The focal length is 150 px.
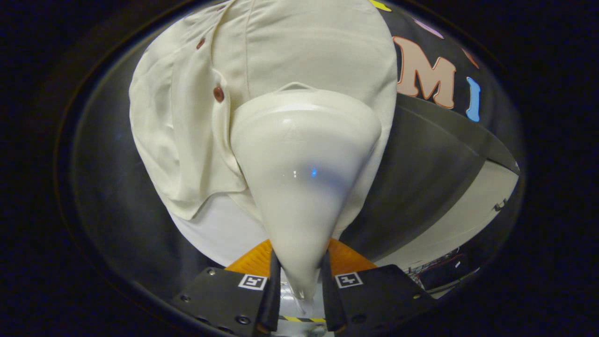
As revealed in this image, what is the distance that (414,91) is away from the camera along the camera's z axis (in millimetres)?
337

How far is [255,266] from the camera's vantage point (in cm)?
8.0

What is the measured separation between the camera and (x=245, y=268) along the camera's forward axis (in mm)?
75
